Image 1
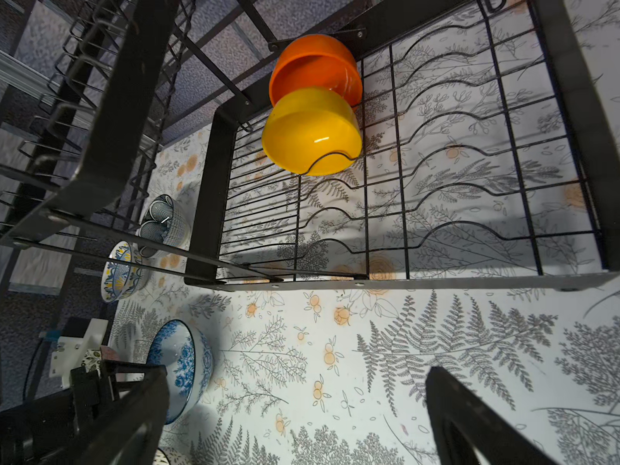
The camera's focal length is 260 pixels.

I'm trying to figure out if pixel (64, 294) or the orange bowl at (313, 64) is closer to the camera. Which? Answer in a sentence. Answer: Pretty sure it's the orange bowl at (313, 64).
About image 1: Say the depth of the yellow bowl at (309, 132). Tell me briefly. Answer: Around 31.0 centimetres.
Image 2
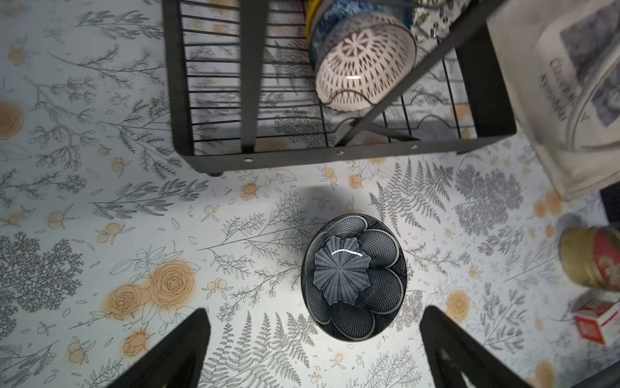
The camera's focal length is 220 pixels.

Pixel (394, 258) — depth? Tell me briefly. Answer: Estimated at 24.1 centimetres.
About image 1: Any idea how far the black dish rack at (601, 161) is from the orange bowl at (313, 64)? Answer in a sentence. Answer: The distance is about 27.7 centimetres.
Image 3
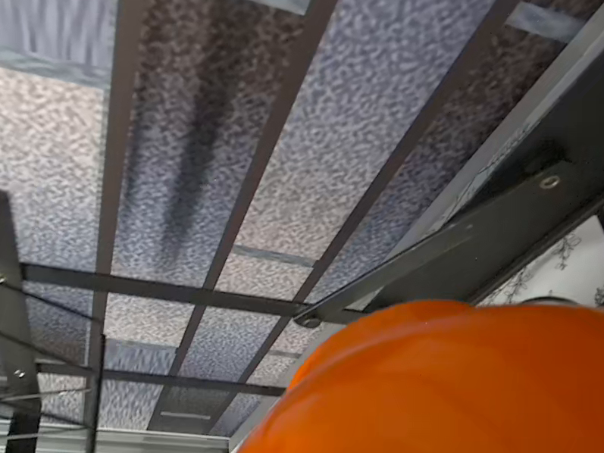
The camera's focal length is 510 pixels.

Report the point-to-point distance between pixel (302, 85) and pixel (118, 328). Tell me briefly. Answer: Somewhere around 30.1 centimetres.
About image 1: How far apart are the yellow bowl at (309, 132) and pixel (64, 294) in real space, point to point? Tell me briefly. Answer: Roughly 62.8 centimetres.
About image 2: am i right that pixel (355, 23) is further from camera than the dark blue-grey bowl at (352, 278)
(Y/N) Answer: N
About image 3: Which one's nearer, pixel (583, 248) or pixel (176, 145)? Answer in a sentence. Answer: The closer one is pixel (583, 248).
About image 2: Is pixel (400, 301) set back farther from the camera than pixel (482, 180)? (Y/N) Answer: N
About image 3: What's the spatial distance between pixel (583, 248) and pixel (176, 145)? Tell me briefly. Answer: roughly 22.0 centimetres
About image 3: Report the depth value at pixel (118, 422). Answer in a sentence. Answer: I'd say 66.3 centimetres.
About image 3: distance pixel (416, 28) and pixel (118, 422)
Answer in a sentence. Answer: That's roughly 59.8 centimetres.
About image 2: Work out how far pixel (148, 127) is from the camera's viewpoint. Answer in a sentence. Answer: I'd say 24.0 centimetres.
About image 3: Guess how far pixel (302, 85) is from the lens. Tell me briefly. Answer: Maybe 31.0 centimetres.
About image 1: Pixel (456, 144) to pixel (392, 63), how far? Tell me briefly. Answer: About 12.7 centimetres.
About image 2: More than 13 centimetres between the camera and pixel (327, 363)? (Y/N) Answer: Y
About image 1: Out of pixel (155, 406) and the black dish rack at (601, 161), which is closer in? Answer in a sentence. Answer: Pretty sure it's pixel (155, 406).
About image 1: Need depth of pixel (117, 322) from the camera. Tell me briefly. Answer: 55.4 centimetres or so.
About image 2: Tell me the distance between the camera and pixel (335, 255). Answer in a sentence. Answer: Its depth is about 26.0 centimetres.
